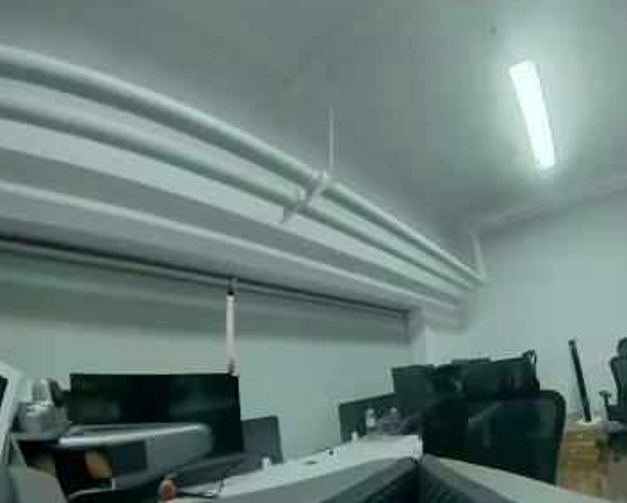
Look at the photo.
### Which is closer to where the photo was taken from, the surface at <387, 188> or the surface at <430, 405>?
The surface at <430, 405> sits closer.

### Hey, which is nearer the camera, the surface at <467, 191> or the surface at <579, 484>?
The surface at <579, 484> is nearer the lens.

### Need depth of the surface at <617, 122> from the camera. Give it in meters.
Around 1.6m.

### For the log: distance between the surface at <430, 405> and the surface at <617, 122>, in meters?
Straight line: 3.2m.

### How far does the camera sit from the surface at <285, 218>, in meters?
1.7m, roughly.

### For the log: distance between the surface at <387, 188> and the surface at <579, 484>, in meters?
roughly 3.1m

### Between the surface at <508, 136> and the surface at <467, 191>, what's the distance, in meters?
About 0.8m apart.

